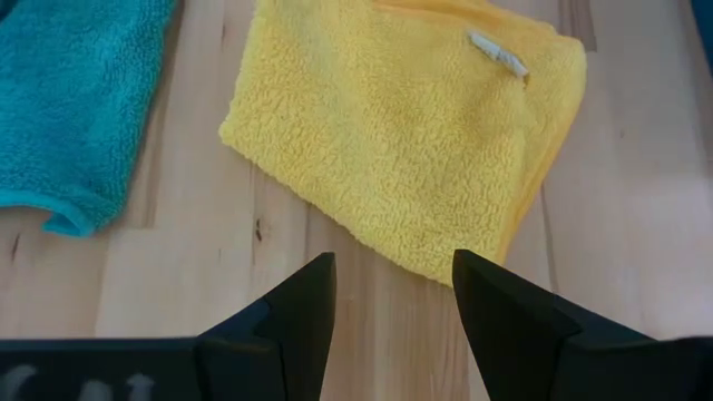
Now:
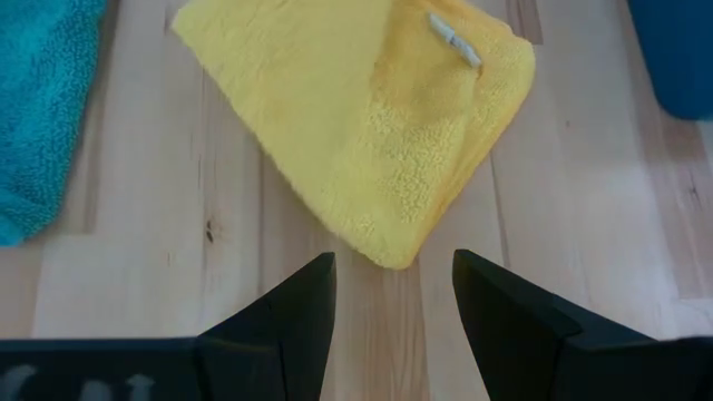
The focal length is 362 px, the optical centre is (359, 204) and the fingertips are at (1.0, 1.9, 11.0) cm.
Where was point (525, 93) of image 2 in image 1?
[580, 96]
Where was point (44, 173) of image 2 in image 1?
[112, 170]
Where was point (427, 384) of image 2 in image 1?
[467, 387]
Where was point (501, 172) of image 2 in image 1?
[551, 182]
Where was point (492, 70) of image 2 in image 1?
[542, 76]
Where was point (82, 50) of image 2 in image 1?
[149, 57]
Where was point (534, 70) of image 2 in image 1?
[586, 71]
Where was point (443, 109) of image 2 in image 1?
[498, 126]
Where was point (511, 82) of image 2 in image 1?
[566, 86]
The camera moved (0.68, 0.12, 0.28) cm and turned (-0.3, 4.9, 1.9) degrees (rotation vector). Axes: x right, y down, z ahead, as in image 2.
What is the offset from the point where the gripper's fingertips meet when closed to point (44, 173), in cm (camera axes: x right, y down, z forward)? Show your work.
In image 1: (112, 170)
Lens distortion: small, but the point shifts too little to triangulate reliably
Depth ≈ 16.2 cm
Right of the camera ≈ -14.3 cm
Down from the camera ≈ -1.4 cm
From the fingertips = (right, down, depth) − fingertips = (-14.3, -1.4, 16.2) − (1.0, 1.9, 11.0) = (-15.3, -3.3, 5.2) cm
Would closing now pinch that exact spot? no
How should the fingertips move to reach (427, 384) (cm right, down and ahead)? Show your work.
In image 1: (467, 387)
Lens distortion: small
With the camera's turn undone = (467, 387) rotated by (0.3, -4.9, -1.9) degrees = (440, 378)
Disparity in x = 440 − 427 = 13 px
Pixels from centre = 440 − 359 = 81 px
Depth = (focal length × move right − pixels from centre × move ahead) ÷ disparity = (362 × 0.68 − 81 × 0.28) ÷ 13 = (246.16 − 22.68) ÷ 13 = 223.48 ÷ 13 = 17.2 cm
Right of the camera ≈ 3.2 cm
Down from the camera ≈ 8.7 cm
From the fingertips = (right, down, depth) − fingertips = (3.2, 8.7, 17.2) − (1.0, 1.9, 11.0) = (2.2, 6.8, 6.2) cm
Would closing now pinch that exact spot? no
